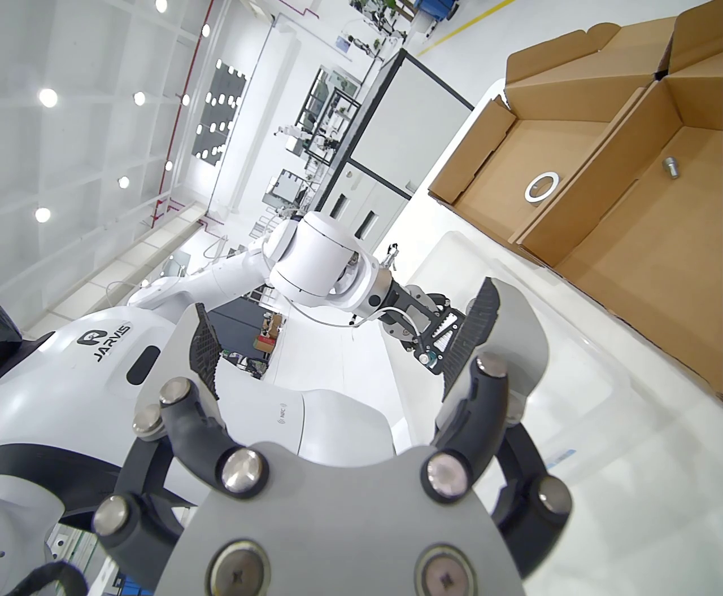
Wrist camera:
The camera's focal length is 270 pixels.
Checking: how far is the spot at (x=606, y=371) from my camera right now (cm)? Answer in a sentence. -> The camera's distance to the spot at (x=606, y=371) comes out to 23.6 centimeters.
how far away is the spot at (x=129, y=152) from the camera in this shot
Give it in cm. Answer in a sentence. -> The spot at (x=129, y=152) lies at roughly 482.6 centimeters from the camera.
What's the depth to the spot at (x=201, y=56) (cm)? Answer in a sentence. -> From the viewpoint of this photo, the spot at (x=201, y=56) is 499.6 centimeters away.
Could you work out the distance between the spot at (x=522, y=202) and the spot at (x=129, y=152) (cm)? Answer in a sentence. -> distance from the spot at (x=522, y=202) to the spot at (x=129, y=152) is roughly 656.1 centimeters
The spot at (x=606, y=371) to the spot at (x=513, y=298), how far (cm)? Answer in a sentence. -> As the crow flies, the spot at (x=606, y=371) to the spot at (x=513, y=298) is 25.2 centimeters.
Camera-to-spot at (x=522, y=202) range (cm)? Answer in a sentence. -> The estimated depth of the spot at (x=522, y=202) from the camera is 41.7 centimeters.
Estimate the camera's range to the spot at (x=43, y=282). Give it in cm. Answer in a sentence. -> The distance between the lens and the spot at (x=43, y=282) is 427.7 centimeters.
Please report the distance between the lens and the spot at (x=513, y=298). Give it in cm. Answer in a sentence. -> The camera sees the spot at (x=513, y=298) at a depth of 9.0 centimeters.
